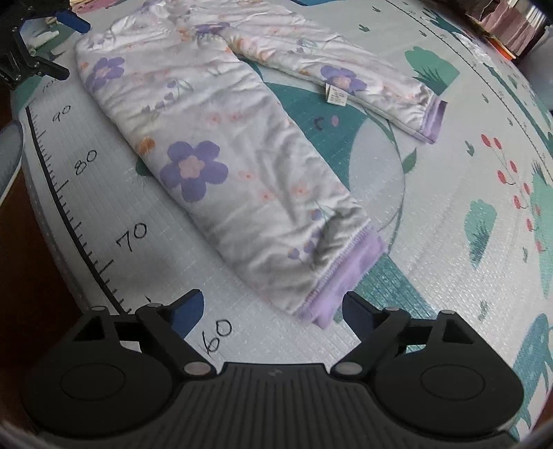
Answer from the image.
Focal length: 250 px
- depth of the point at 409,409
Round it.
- 0.04 m
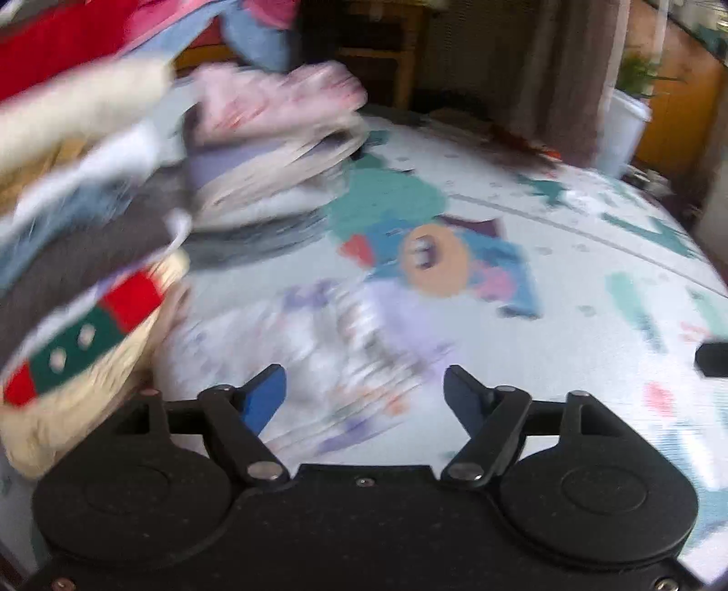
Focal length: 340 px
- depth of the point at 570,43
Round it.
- 0.58 m
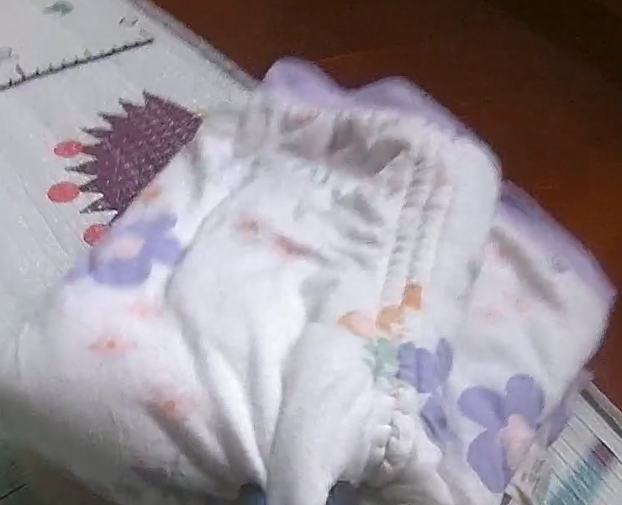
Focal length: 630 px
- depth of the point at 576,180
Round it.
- 0.41 m
